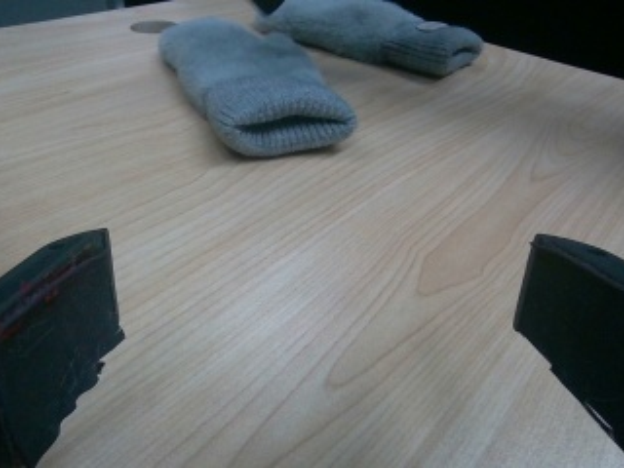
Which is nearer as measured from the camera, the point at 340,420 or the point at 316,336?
the point at 340,420

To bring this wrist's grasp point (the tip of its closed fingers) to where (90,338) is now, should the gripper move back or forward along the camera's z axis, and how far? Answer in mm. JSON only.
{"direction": "back", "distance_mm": 37}

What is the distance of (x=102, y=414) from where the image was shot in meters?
0.126

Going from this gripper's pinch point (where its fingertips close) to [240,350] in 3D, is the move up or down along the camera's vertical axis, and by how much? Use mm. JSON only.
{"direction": "down", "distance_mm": 34}

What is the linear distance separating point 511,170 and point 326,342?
0.582 feet

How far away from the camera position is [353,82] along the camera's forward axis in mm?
355

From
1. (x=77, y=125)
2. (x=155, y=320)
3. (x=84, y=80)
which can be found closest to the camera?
(x=155, y=320)

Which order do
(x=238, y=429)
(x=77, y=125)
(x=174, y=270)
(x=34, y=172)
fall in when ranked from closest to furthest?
1. (x=238, y=429)
2. (x=174, y=270)
3. (x=34, y=172)
4. (x=77, y=125)

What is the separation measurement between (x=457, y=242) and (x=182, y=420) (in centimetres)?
14.6

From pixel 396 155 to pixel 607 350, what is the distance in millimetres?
206

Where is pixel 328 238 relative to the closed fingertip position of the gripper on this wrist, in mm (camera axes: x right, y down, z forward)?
(7, -5, 88)

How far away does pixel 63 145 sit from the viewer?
0.797 feet

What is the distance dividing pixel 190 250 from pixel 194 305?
3.2cm

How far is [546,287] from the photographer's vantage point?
0.085 meters

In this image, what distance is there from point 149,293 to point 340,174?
0.421 feet

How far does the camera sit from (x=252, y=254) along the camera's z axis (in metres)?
0.188

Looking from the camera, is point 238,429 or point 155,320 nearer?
point 238,429

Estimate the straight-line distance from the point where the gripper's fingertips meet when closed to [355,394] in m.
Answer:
0.055

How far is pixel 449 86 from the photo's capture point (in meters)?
0.367

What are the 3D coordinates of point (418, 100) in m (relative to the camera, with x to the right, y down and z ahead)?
(0.082, -0.104, 0.337)

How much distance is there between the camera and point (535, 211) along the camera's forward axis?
23.5 cm

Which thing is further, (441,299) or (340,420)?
(441,299)

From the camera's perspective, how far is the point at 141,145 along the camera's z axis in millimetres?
251

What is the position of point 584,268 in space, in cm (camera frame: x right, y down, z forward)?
(4.7, 0.6, 7.7)

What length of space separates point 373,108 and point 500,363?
21.5cm

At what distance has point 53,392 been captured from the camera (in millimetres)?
67

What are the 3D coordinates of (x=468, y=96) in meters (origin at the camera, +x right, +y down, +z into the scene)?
(0.126, -0.111, 0.353)
